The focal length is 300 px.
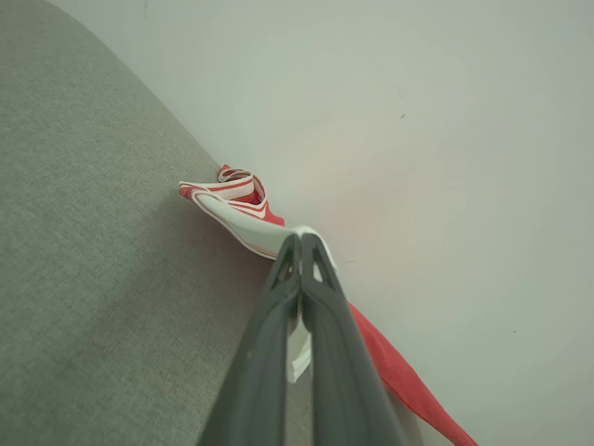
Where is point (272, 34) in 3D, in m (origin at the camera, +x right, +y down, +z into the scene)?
(-0.039, -0.305, 0.491)

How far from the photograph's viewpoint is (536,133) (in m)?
0.515

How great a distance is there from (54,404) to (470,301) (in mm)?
716

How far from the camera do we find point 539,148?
523 mm

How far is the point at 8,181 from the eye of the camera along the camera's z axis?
0.575ft

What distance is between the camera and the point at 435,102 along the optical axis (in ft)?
1.685

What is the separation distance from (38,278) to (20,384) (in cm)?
5.6

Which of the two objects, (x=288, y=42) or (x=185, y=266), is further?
(x=288, y=42)

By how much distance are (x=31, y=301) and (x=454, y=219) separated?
62.3 centimetres

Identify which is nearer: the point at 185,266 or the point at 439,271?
the point at 185,266

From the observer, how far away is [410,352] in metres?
0.694

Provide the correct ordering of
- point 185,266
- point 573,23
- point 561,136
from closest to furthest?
1. point 185,266
2. point 573,23
3. point 561,136

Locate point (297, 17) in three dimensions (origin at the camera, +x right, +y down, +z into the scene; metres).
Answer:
(0.002, -0.327, 0.482)

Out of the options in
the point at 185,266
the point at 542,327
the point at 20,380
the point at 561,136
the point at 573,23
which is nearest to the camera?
the point at 20,380

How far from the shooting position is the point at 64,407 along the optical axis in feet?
0.428

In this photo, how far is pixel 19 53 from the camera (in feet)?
0.858

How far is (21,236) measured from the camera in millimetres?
161

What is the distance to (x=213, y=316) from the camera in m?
0.238

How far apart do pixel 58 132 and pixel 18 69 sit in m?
0.075

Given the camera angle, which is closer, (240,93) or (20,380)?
(20,380)

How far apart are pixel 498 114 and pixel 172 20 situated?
0.569m

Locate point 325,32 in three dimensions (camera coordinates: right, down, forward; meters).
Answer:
(0.047, -0.306, 0.487)

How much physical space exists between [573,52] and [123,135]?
2.116 ft
